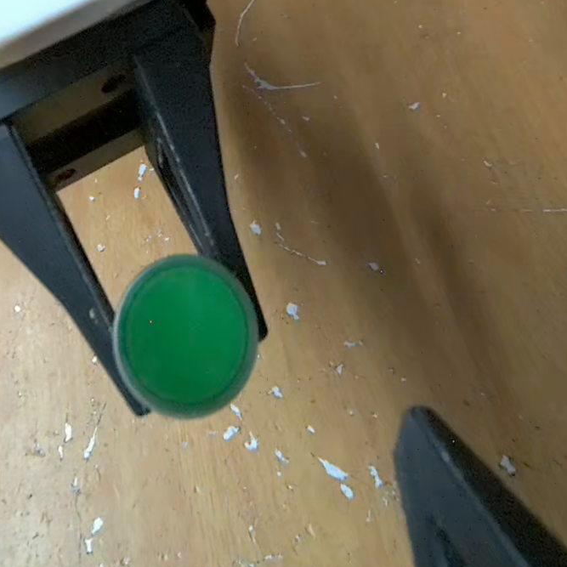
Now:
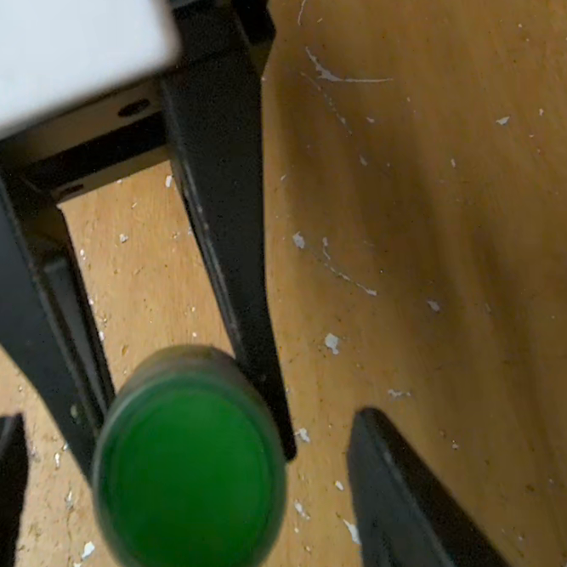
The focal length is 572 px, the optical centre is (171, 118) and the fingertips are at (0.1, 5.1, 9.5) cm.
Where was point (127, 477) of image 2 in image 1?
[139, 336]
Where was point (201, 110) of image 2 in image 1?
[165, 74]
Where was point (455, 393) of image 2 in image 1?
[397, 335]
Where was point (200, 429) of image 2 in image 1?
[191, 296]
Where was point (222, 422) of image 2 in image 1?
[208, 289]
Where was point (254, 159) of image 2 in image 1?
[211, 117]
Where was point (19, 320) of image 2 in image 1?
[43, 246]
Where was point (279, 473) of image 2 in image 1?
[252, 334]
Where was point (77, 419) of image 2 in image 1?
[95, 320]
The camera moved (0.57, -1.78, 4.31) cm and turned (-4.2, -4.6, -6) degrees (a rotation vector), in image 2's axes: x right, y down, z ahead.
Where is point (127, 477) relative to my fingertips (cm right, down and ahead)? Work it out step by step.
Match in image 1: (139, 336)
Lens distortion: small
Corrected for the turn = (139, 336) rotated by (4.2, 4.6, 6) degrees = (165, 287)
Parallax in y = 287 − 477 = -190 px
Pixels from centre = 287 − 118 = 169 px
Depth = (focal length × move down − pixels from centre × move ahead) ÷ parallax = (572 × (-1.78) − 169 × 4.31) ÷ (-190) = (-1018.16 − 728.39) ÷ (-190) = -1746.55 ÷ (-190) = 9.2 cm
Right of the camera ≈ -0.7 cm
Down from the camera ≈ 5.4 cm
Offset = (right, down, depth) − fingertips = (-0.7, 5.4, 9.2) − (0.1, 5.1, 9.5) = (-0.8, 0.3, -0.3) cm
Is that point where the fingertips would close? yes
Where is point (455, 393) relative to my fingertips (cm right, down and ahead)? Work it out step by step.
Match in image 1: (397, 335)
Lens distortion: small
Corrected for the turn = (397, 335) rotated by (4.2, 4.6, 6) degrees = (423, 319)
Parallax in y = 319 − 393 = -74 px
Pixels from centre = 319 − 118 = 201 px
Depth = (focal length × move down − pixels from centre × move ahead) ÷ parallax = (572 × (-1.78) − 201 × 4.31) ÷ (-74) = (-1018.16 − 866.31) ÷ (-74) = -1884.47 ÷ (-74) = 25.5 cm
Right of the camera ≈ 12.6 cm
Down from the camera ≈ 11.4 cm
Offset = (right, down, depth) − fingertips = (12.6, 11.4, 25.5) − (0.1, 5.1, 9.5) = (12.5, 6.3, 16.0) cm
Is that point where the fingertips would close? no
